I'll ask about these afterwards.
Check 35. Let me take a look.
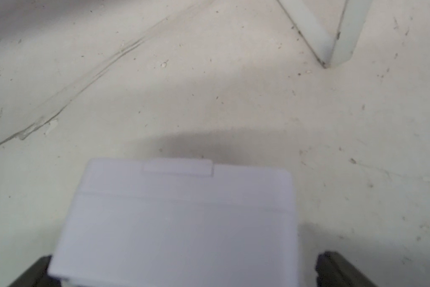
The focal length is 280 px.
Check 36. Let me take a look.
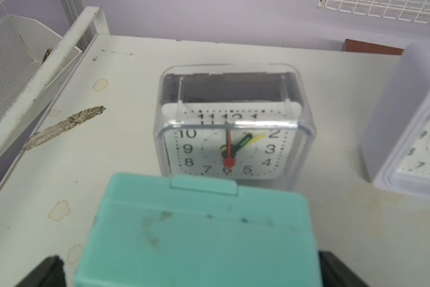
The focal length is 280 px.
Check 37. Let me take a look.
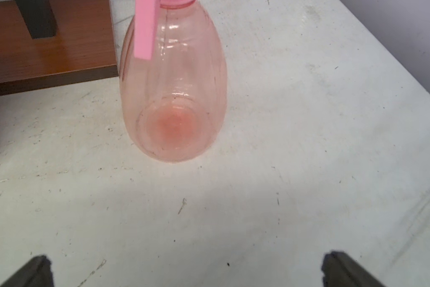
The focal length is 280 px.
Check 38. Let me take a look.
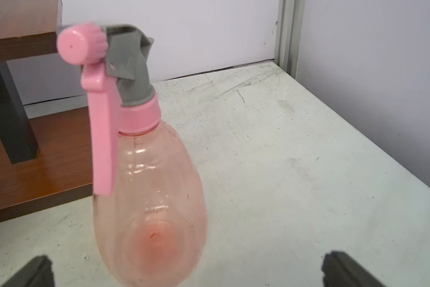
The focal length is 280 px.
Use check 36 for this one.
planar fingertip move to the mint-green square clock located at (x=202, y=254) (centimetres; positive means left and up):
+0, +3
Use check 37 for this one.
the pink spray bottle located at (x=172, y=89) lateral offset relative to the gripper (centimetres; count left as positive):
+1
